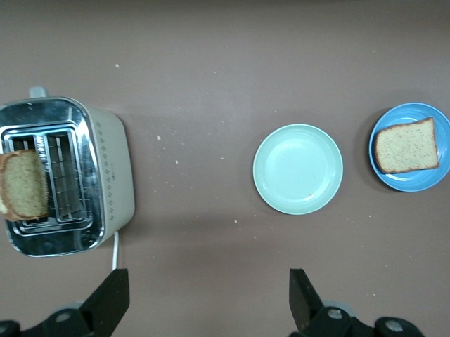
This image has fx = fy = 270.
1. For the shortest reach from an image edge to the blue plate located at column 408, row 112, should the arm enter from the right or left edge?
(1) right
(2) left
(1) right
2. Would the blue plate located at column 408, row 112 sit on the left once the photo is rotated through 180 degrees?
(1) no
(2) yes
(2) yes
3. If the column index for the slice located at column 405, row 147 were accidentally copied from the toaster located at column 79, row 140, would it be too large or too small, with columns numbered left to right?
(1) too large
(2) too small
(2) too small
